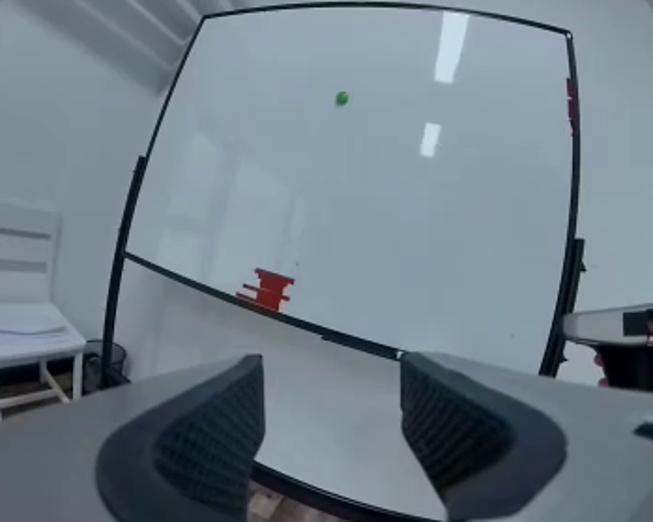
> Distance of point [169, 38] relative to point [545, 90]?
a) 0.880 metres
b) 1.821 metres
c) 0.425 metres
b
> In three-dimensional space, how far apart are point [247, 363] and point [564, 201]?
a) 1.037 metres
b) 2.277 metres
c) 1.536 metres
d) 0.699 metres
d
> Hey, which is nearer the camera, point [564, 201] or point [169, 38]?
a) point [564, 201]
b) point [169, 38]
a
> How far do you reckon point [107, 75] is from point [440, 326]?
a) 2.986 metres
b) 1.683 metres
b
